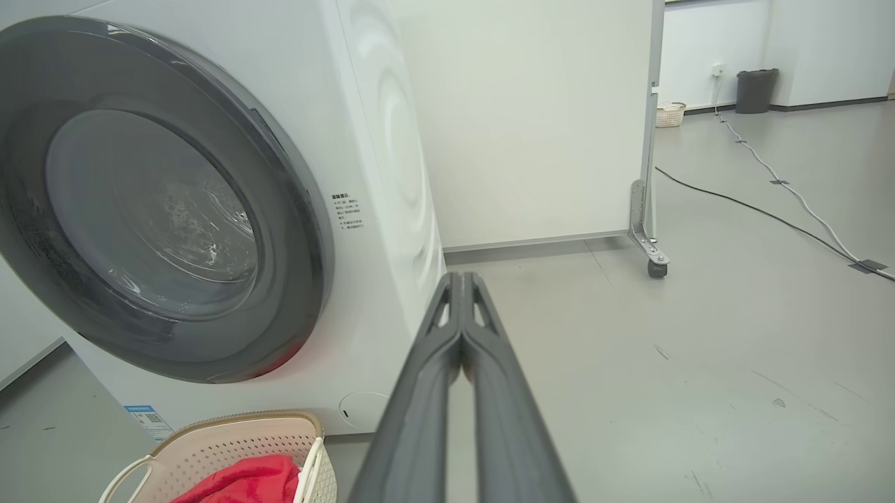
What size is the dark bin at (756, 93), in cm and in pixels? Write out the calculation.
Real span ≈ 26.2 cm
Opposite edges: (756, 112), (758, 70)
Apparent span = √((758 - 756)² + (112 - 70)²) = 42 px
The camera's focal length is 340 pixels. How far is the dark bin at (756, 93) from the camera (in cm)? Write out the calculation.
Depth = focal length × real span / apparent span = 340 × 26.2 / 42 = 212.1 cm
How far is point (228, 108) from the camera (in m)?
0.313
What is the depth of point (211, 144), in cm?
35.2
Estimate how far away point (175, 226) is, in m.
0.465
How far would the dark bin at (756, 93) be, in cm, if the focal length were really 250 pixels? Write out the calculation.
Depth = focal length × real span / apparent span = 250 × 26.2 / 42 = 156.0 cm
